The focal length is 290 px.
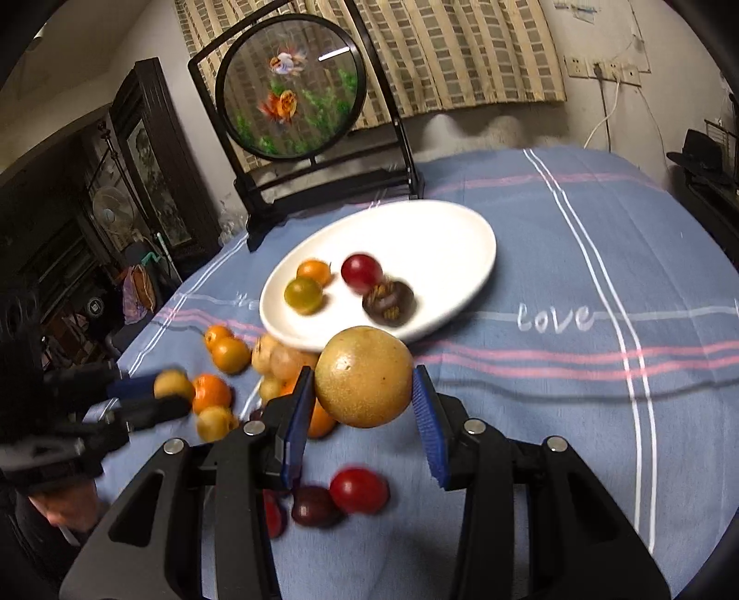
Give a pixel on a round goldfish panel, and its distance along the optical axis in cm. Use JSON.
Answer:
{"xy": [291, 88], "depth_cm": 38.2}

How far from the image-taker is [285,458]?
6.9 cm

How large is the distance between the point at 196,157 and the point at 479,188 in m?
1.650

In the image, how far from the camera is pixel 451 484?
0.064 metres

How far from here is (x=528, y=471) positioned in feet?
0.198

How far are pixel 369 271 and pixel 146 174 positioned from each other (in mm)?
1875

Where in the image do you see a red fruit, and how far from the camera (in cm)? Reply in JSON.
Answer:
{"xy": [361, 270], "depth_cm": 27.1}

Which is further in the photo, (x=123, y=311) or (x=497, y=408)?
(x=123, y=311)

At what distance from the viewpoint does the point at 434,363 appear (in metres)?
0.202

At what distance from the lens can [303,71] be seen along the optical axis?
0.358 meters

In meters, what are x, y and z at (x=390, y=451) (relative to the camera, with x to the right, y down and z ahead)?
(0.016, 0.097, 0.164)

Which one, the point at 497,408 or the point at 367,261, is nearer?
the point at 497,408

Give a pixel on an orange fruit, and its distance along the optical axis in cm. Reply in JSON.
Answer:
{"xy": [314, 271], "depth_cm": 31.3}

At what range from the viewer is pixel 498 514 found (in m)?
0.044

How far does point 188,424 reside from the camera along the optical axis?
22.6 centimetres

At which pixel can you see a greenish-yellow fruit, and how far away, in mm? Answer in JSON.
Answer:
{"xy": [303, 296], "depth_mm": 277}

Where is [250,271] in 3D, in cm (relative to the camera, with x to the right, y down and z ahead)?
(-19.3, -5.0, 44.5)

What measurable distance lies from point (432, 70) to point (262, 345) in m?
0.984

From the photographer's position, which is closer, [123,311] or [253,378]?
[253,378]

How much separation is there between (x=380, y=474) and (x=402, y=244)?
0.259 m

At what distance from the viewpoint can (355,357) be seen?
0.110 meters

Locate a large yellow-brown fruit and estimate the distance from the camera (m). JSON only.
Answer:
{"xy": [364, 376], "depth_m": 0.107}

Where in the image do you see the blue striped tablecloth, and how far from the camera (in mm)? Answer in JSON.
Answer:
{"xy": [578, 393], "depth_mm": 137}
